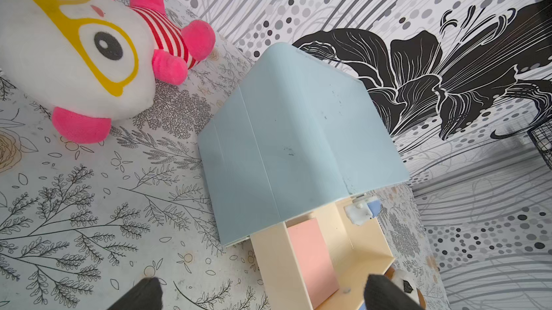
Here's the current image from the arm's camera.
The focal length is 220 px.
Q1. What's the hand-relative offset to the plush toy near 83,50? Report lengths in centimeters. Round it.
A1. left by 14; up by 8; forward by 13

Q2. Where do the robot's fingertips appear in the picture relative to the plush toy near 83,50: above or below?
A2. below

